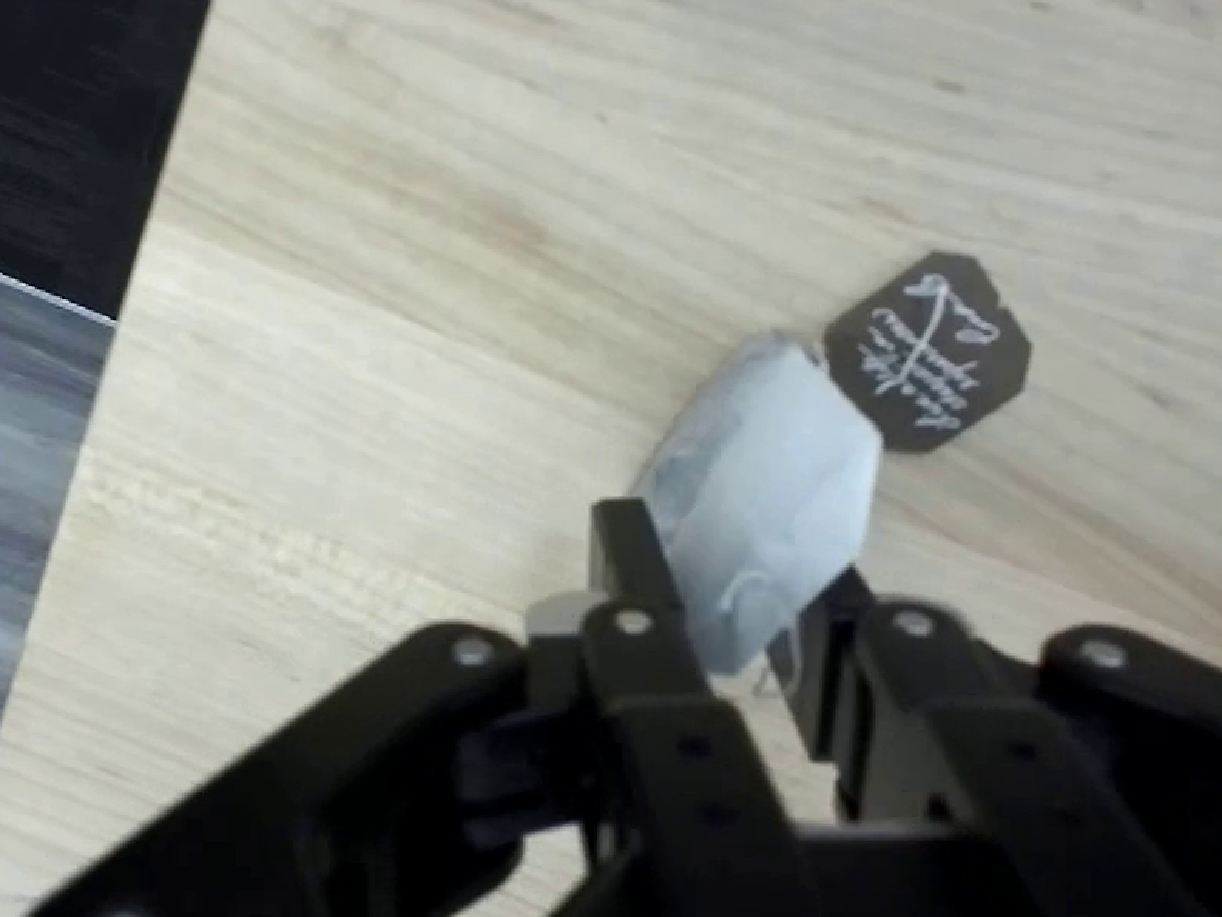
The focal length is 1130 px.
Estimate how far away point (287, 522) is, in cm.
20.2
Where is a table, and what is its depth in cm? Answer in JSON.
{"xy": [375, 181], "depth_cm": 18.5}
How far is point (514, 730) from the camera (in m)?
0.118
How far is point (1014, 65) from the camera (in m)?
0.172
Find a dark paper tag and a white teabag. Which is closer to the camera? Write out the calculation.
Dark paper tag: at (929, 352), depth ≈ 18.3 cm
White teabag: at (784, 460), depth ≈ 15.1 cm
Depths: 15.1 < 18.3
Closer: white teabag
